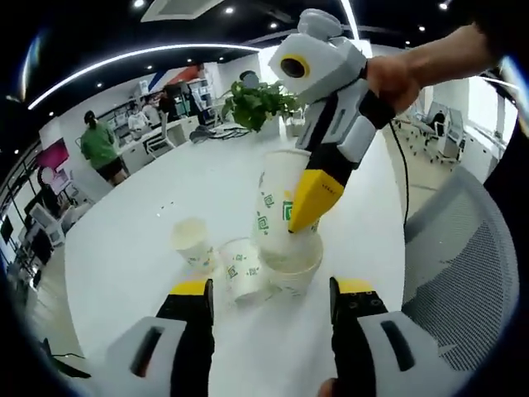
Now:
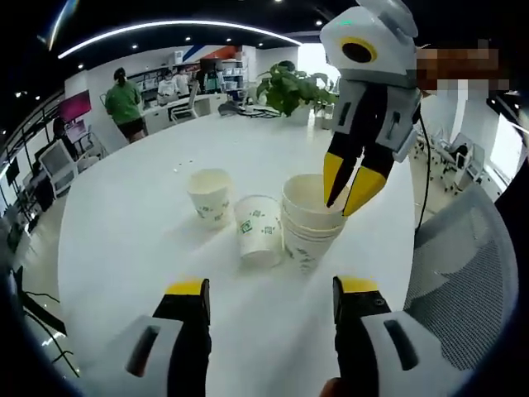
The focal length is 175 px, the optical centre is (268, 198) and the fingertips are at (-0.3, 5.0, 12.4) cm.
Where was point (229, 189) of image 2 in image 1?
[208, 239]
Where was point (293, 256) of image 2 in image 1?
[281, 289]
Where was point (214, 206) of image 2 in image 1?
[200, 255]
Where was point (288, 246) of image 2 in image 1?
[274, 282]
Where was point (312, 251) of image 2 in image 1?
[297, 286]
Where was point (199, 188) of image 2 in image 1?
[182, 241]
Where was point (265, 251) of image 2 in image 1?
[255, 292]
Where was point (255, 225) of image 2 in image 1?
[240, 269]
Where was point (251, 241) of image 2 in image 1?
[240, 285]
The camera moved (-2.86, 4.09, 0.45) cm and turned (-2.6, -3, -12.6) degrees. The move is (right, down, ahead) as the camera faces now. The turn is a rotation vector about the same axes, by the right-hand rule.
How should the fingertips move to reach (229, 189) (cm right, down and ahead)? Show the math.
In image 1: (208, 239)
Lens distortion: small
With the camera's turn undone = (208, 239) rotated by (2.6, 3, 12.6) degrees = (212, 217)
Parallax in y = 217 - 189 = 28 px
Pixels from centre = 217 - 198 = 19 px
Depth = (focal length * move down - pixels from centre * move ahead) / parallax = (175 * 4.09 - 19 * 0.45) / 28 = (715.75 - 8.55) / 28 = 707.2 / 28 = 25.3 cm
Right of the camera ≈ -5.8 cm
Down from the camera ≈ -1.2 cm
Offset = (right, down, depth) - fingertips = (-5.8, -1.2, 25.3) - (-0.3, 5.0, 12.4) = (-5.5, -6.2, 12.9) cm
Between the fingers? no
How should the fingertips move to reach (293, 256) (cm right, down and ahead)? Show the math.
In image 1: (281, 289)
Lens distortion: too large to triangulate
Depth by eye ≈ 21.0 cm
Right of the camera ≈ 3.0 cm
Down from the camera ≈ 7.3 cm
Offset = (right, down, depth) - fingertips = (3.0, 7.3, 21.0) - (-0.3, 5.0, 12.4) = (3.3, 2.3, 8.6) cm
Between the fingers? no
